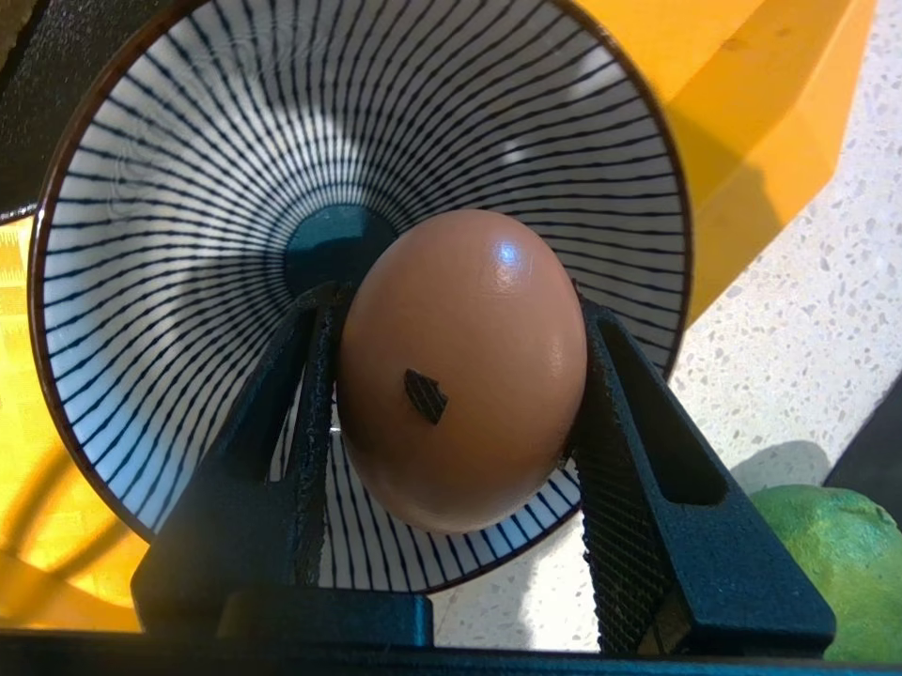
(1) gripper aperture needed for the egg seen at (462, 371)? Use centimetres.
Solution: 4 cm
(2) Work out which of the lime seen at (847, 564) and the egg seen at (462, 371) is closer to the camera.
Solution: The egg
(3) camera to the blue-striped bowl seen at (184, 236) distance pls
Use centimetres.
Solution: 11 cm
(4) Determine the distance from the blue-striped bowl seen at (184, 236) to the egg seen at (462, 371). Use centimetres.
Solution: 6 cm
